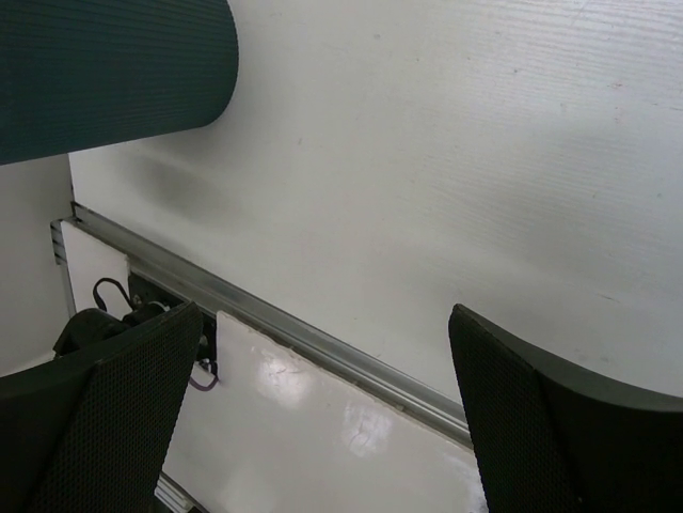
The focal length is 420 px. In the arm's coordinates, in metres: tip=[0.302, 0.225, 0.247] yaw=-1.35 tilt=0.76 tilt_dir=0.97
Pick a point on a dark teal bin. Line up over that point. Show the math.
Dark teal bin: pixel (98, 72)
Going straight down, the gripper lands at: (494, 197)
Error right in the image ≈ -0.252 m
Error up in the image ≈ 0.091 m
Image right, in the arm's axes = (cos(yaw), sin(yaw)) = (cos(-1.35), sin(-1.35)) = (0.219, -0.976)
Image up, in the arm's axes = (-sin(yaw), cos(yaw)) = (0.976, 0.219)
Move = error right * image right + error up * image up = -0.252 * (0.219, -0.976) + 0.091 * (0.976, 0.219) = (0.034, 0.266) m
Target = tip + move = (0.302, 0.225) + (0.034, 0.266) = (0.336, 0.491) m
Distance to move = sqrt(0.034^2 + 0.266^2) = 0.268 m
Lined up to begin with (within 0.02 m)? 0.268 >= 0.02, so no
